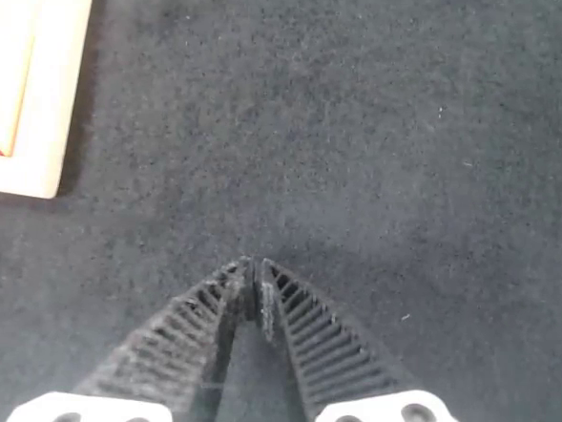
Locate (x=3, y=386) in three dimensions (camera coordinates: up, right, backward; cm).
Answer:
(-5.4, -8.5, -13.2)

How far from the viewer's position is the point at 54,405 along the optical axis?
75 millimetres

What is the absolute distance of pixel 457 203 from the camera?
145mm

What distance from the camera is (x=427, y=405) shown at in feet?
0.26

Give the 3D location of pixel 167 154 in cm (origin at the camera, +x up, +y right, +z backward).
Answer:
(1.8, -3.7, -13.9)

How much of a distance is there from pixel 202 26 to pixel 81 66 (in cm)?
4.1

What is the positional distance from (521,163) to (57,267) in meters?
0.15

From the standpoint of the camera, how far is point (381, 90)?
0.475 feet

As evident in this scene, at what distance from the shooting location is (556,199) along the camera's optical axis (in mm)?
147

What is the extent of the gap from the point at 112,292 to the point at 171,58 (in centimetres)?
7.7

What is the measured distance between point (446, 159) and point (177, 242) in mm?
92

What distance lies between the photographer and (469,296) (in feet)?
0.47

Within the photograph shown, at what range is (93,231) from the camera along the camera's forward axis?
137 millimetres

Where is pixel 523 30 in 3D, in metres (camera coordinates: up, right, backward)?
(0.062, 0.083, -0.149)

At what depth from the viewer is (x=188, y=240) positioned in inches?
5.44

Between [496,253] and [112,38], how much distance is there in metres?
0.14

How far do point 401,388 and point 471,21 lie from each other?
0.410ft

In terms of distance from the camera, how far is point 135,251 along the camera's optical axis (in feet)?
0.45
